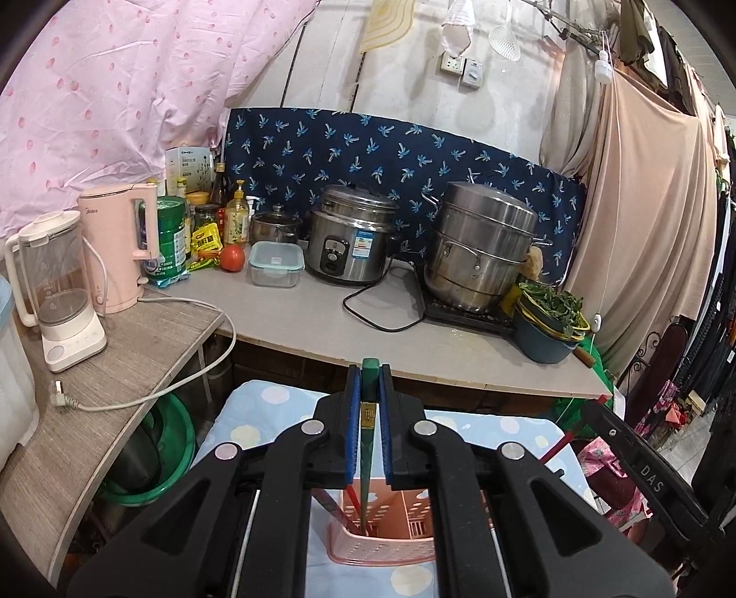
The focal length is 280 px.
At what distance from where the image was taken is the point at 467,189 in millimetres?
634

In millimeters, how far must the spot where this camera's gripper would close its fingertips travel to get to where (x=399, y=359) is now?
445

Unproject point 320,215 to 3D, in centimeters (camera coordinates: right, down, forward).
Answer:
(-13.0, -22.5, 73.6)

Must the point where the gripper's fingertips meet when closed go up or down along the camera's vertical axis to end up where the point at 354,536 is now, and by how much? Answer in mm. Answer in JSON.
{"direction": "down", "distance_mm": 149}

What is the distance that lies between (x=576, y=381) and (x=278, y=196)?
3.885ft

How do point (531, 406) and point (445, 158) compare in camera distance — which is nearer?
point (531, 406)

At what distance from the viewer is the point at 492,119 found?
89.0cm

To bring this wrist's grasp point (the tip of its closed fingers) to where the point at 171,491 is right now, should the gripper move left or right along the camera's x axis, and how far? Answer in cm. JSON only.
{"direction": "left", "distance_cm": 4.8}

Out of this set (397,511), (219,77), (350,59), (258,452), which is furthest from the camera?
(350,59)

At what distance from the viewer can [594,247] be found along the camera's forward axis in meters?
0.811

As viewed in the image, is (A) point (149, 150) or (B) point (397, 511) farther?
(A) point (149, 150)

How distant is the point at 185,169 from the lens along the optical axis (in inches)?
28.54

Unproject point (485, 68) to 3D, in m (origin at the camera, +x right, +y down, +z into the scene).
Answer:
(0.470, -0.931, 0.786)

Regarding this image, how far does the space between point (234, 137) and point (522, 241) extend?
105.3 centimetres

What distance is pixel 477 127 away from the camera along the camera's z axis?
0.911 metres

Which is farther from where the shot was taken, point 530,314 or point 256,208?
point 256,208

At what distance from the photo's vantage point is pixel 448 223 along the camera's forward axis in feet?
2.249

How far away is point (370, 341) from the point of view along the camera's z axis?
597 millimetres

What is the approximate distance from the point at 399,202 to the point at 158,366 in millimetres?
884

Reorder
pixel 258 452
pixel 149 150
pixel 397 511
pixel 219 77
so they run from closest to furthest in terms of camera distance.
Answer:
pixel 258 452, pixel 397 511, pixel 149 150, pixel 219 77

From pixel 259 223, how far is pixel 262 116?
1.393 ft

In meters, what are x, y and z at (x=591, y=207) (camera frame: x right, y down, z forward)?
(0.843, -0.345, 0.782)

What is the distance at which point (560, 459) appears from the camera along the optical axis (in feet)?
1.294

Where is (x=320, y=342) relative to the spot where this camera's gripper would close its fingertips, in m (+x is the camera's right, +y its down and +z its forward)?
(-0.096, 0.053, 0.423)

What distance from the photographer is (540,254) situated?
2.585 feet

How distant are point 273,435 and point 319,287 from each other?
0.458 meters

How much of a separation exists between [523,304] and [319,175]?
0.794 metres
